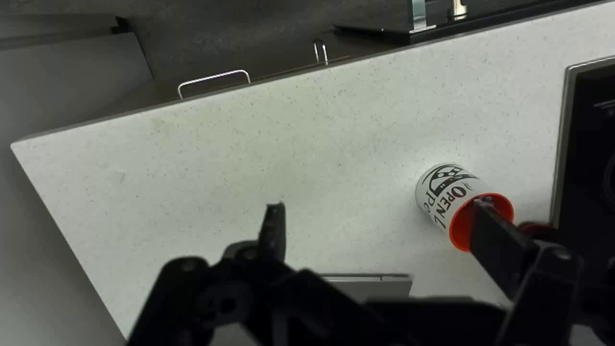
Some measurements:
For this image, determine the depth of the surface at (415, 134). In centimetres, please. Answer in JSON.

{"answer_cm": 47}

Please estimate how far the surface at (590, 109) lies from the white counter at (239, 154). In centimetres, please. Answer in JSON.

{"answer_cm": 48}

